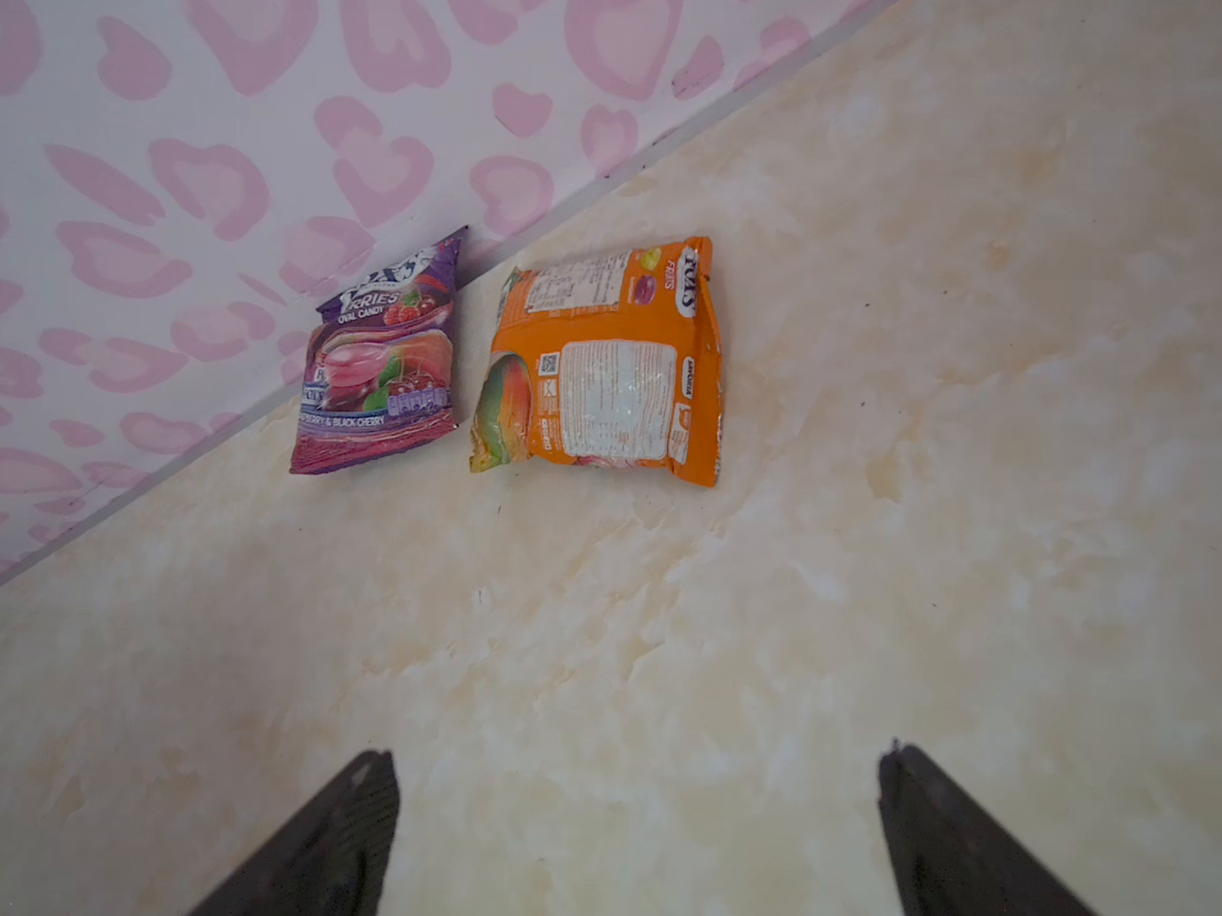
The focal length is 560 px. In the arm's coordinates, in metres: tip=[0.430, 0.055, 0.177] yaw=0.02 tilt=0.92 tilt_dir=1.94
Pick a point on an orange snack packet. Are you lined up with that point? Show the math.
Orange snack packet: at (601, 390)
Where the gripper would land if it went straight down: (796, 737)
Gap right in the image: about -0.078 m
Gap up in the image: about 0.152 m
Image right, in the arm's axes = (cos(yaw), sin(yaw)) = (cos(0.02), sin(0.02)) = (1.000, 0.020)
Image up, in the arm's axes = (-sin(yaw), cos(yaw)) = (-0.020, 1.000)
Move = gap right * image right + gap up * image up = -0.078 * (1.000, 0.020) + 0.152 * (-0.020, 1.000) = (-0.081, 0.150) m
Goal = tip + move = (0.430, 0.055) + (-0.081, 0.150) = (0.349, 0.205) m
Length of the move = sqrt((-0.081)^2 + 0.150^2) = 0.170 m
Lined up (within 0.02 m)? 0.170 >= 0.02, so no
